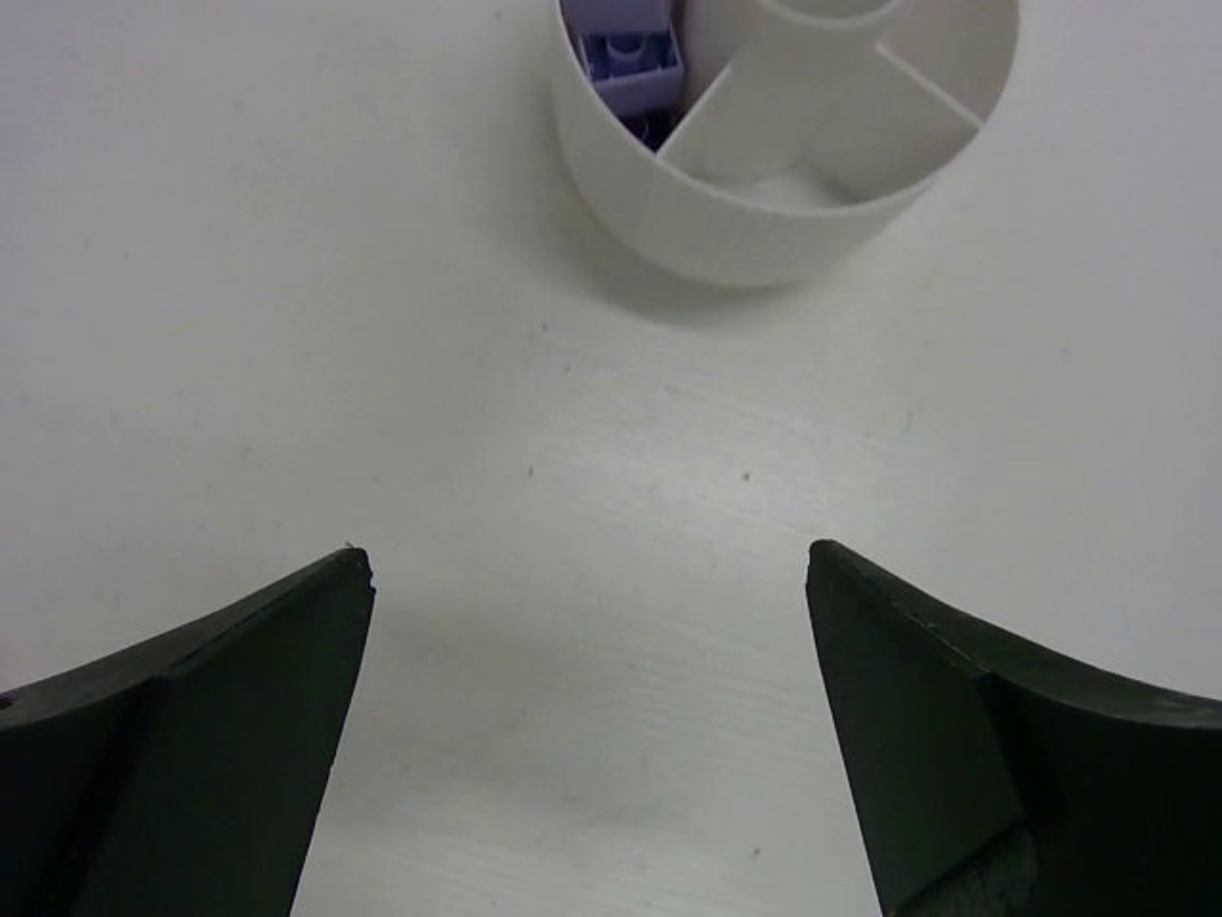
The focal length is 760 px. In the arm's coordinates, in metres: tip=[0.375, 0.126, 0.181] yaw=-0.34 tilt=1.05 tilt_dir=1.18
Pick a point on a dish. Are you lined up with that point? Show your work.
Dish: pixel (764, 211)
Going straight down, the gripper lands at: (565, 577)
Gap right in the image ≈ 0.054 m
Gap up in the image ≈ 0.103 m
Image right, in the arm's axes = (cos(yaw), sin(yaw)) = (cos(-0.34), sin(-0.34)) = (0.943, -0.333)
Image up, in the arm's axes = (-sin(yaw), cos(yaw)) = (0.333, 0.943)
Move = gap right × image right + gap up × image up = 0.054 × (0.943, -0.333) + 0.103 × (0.333, 0.943) = (0.085, 0.079) m
Target = tip + move = (0.375, 0.126) + (0.085, 0.079) = (0.460, 0.205) m
Length of the move = √(0.085² + 0.079²) = 0.116 m
Lined up (within 0.02 m)? 0.116 ≥ 0.02, so no
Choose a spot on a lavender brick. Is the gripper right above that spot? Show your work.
Lavender brick: pixel (632, 48)
Going straight down, the gripper lands at: (565, 577)
Gap right in the image ≈ 0.018 m
Gap up in the image ≈ 0.169 m
Image right, in the arm's axes = (cos(yaw), sin(yaw)) = (cos(-0.34), sin(-0.34)) = (0.943, -0.333)
Image up, in the arm's axes = (-sin(yaw), cos(yaw)) = (0.333, 0.943)
Move = gap right × image right + gap up × image up = 0.018 × (0.943, -0.333) + 0.169 × (0.333, 0.943) = (0.073, 0.153) m
Target = tip + move = (0.375, 0.126) + (0.073, 0.153) = (0.448, 0.279) m
Length of the move = √(0.073² + 0.153²) = 0.170 m
Lined up (within 0.02 m)? 0.170 ≥ 0.02, so no
